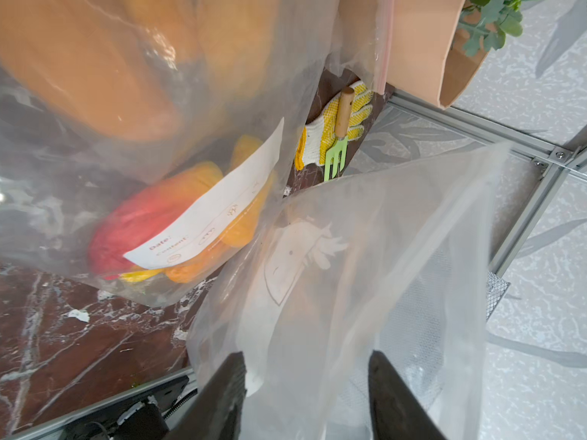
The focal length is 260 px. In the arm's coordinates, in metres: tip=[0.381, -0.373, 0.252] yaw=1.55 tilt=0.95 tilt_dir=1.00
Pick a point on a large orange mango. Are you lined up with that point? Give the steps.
Large orange mango: pixel (54, 38)
Going straight down, the gripper lands at: (60, 123)
Gap right in the image ≈ 0.017 m (as if seen from straight overhead; perspective puts the point's pixel left of the landing spot)
Gap up in the image ≈ 0.060 m
Image right, in the arm's axes = (cos(yaw), sin(yaw)) = (cos(1.55), sin(1.55)) = (0.021, 1.000)
Image up, in the arm's axes = (-sin(yaw), cos(yaw)) = (-1.000, 0.021)
Move = gap right · image right + gap up · image up = 0.017 · (0.021, 1.000) + 0.060 · (-1.000, 0.021) = (-0.060, 0.018) m
Goal = tip + move = (0.381, -0.373) + (-0.060, 0.018) = (0.321, -0.355) m
Length of the move = √((-0.060)² + 0.018²) = 0.063 m
Lined up (within 0.02 m)? 0.063 ≥ 0.02, so no
